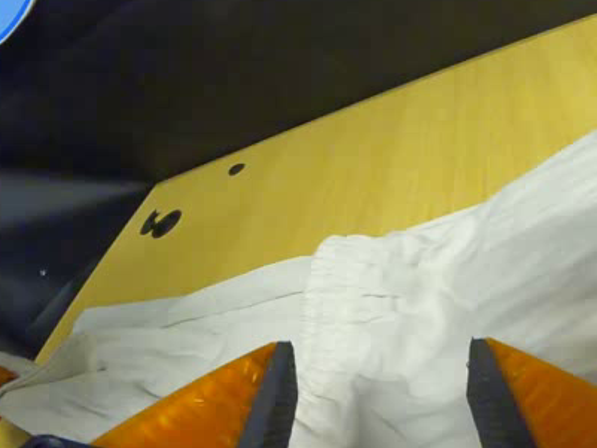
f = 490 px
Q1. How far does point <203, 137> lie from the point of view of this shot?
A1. Approximately 621 millimetres

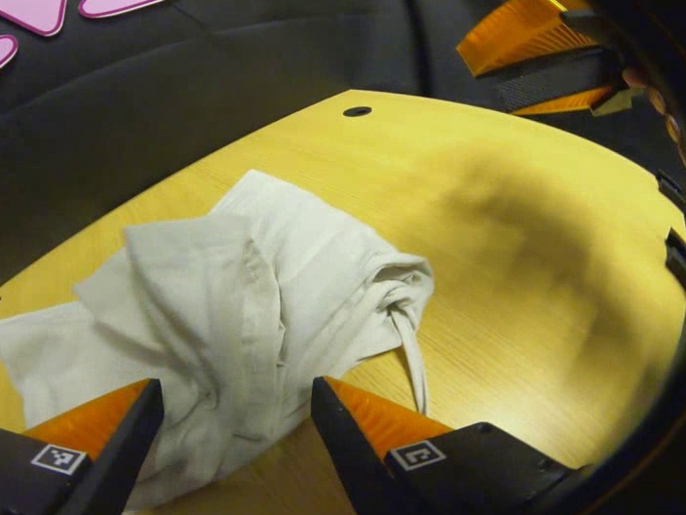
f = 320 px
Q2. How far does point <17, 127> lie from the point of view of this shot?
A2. Approximately 151 millimetres

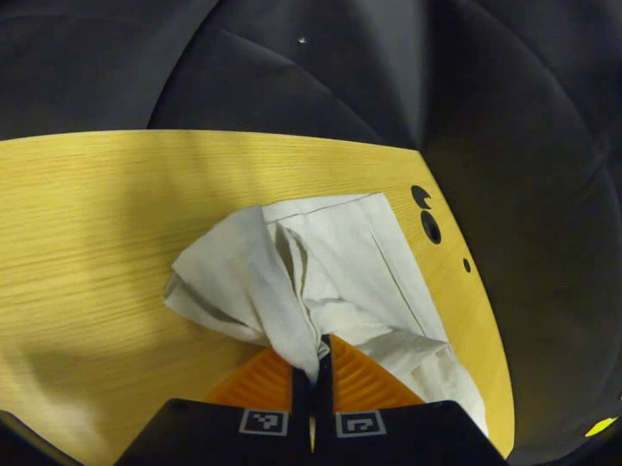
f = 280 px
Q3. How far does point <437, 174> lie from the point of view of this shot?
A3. Approximately 424 millimetres

